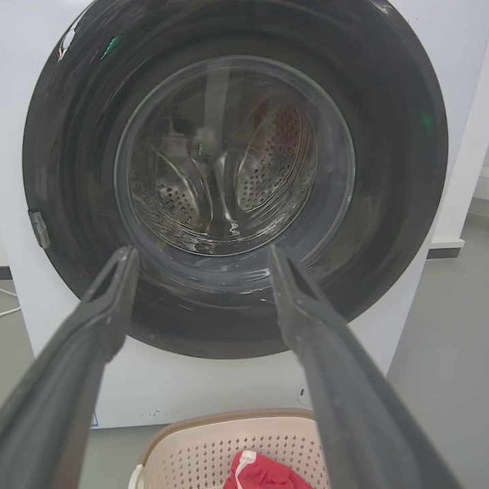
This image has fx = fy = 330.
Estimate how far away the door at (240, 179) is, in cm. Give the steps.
Real size: about 48.5 cm
Endpoints: (23, 179), (444, 179)
Size in the image = 444 - 23 = 421 px
Depth = focal length * real size / size in the image = 330 * 48.5 / 421 = 38.0 cm
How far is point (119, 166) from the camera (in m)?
0.415
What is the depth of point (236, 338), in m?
0.474
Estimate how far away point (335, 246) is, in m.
0.445
